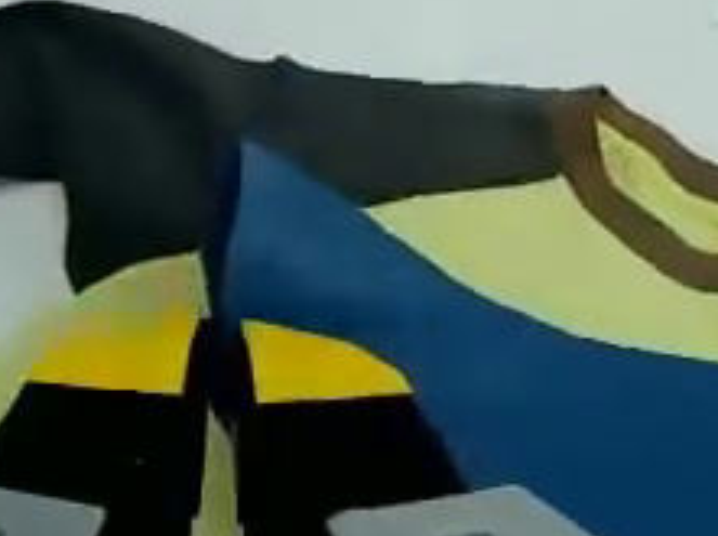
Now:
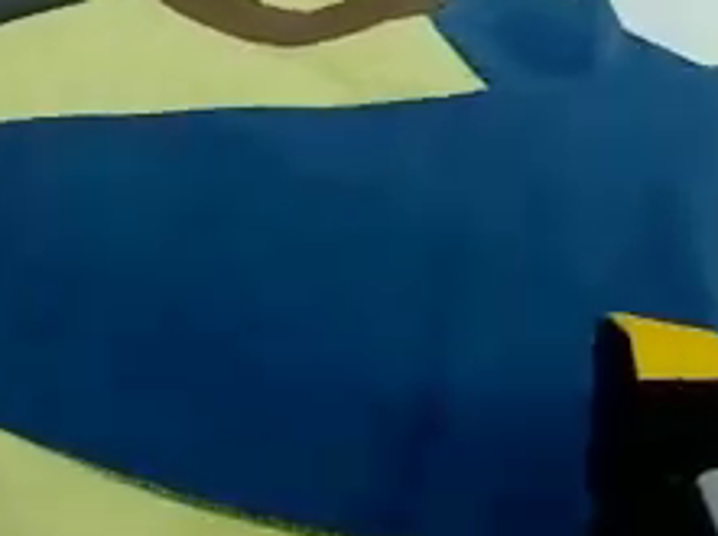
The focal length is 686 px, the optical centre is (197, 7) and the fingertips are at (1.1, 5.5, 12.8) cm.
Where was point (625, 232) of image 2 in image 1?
out of view
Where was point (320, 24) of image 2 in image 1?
out of view
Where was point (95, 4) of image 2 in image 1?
[522, 192]
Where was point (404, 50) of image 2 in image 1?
out of view
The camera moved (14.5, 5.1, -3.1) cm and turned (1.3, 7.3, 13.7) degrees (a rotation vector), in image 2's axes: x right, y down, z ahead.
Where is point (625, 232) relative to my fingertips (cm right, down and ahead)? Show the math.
Same point in image 1: out of view, so can't triangulate
Estimated depth ≈ 14.9 cm
Right of the camera ≈ 11.3 cm
Down from the camera ≈ 6.0 cm
Offset = (right, down, depth) - fingertips = (11.3, 6.0, 14.9) - (1.1, 5.5, 12.8) = (10.2, 0.5, 2.1) cm
Between the fingers? no
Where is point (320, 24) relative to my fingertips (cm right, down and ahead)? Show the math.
Same point in image 1: out of view, so can't triangulate
Estimated depth ≈ 23.5 cm
Right of the camera = (x - centre x) * depth / focal length = (320 - 197) * 23.5 / 686 = 4.2 cm
Down from the camera = (y - centre y) * depth / focal length = (24 - 7) * 23.5 / 686 = 0.6 cm
Offset = (right, down, depth) - fingertips = (4.2, 0.6, 23.5) - (1.1, 5.5, 12.8) = (3.1, -4.9, 10.7) cm
Between the fingers? no
